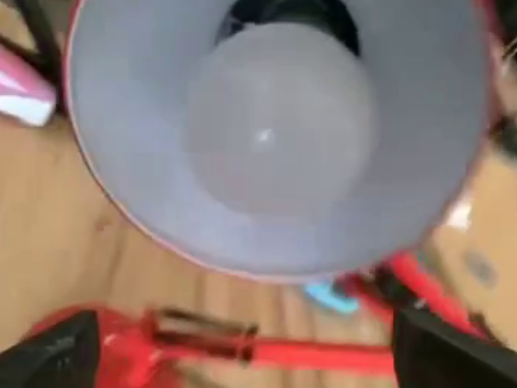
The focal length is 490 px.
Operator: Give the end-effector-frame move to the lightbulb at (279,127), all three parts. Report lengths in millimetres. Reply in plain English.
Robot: Should be 12 mm right, 42 mm up and 45 mm forward.
